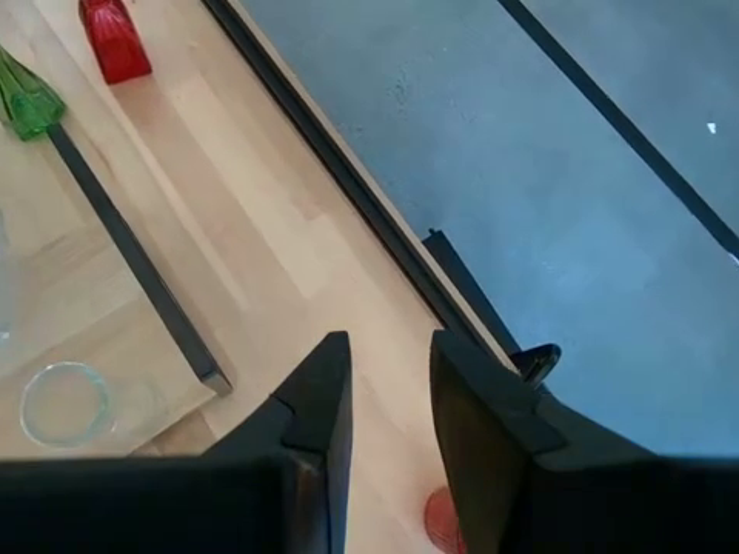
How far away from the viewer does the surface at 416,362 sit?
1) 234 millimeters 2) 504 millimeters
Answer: 2
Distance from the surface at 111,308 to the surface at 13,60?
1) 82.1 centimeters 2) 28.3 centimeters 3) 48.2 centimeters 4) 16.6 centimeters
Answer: 2
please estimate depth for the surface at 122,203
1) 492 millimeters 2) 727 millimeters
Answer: 1
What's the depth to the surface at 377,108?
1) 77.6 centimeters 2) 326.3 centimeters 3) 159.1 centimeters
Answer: 3
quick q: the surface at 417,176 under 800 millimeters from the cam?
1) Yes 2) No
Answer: 2
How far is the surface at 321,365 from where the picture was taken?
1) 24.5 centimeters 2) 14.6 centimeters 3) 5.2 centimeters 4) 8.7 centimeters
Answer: 4
